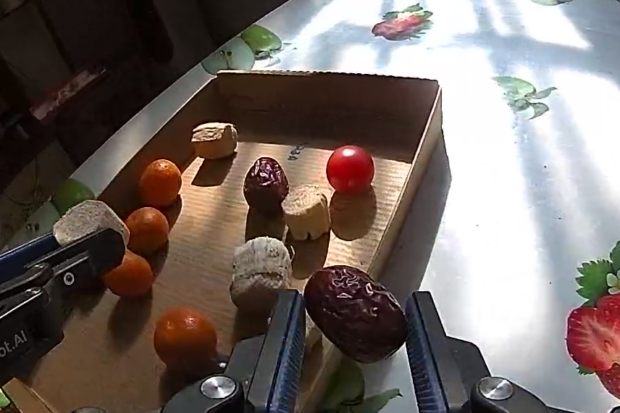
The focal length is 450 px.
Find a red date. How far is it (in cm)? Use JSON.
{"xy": [355, 323], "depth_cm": 11.2}
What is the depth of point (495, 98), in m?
0.324
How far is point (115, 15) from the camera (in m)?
1.686
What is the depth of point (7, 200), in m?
1.296
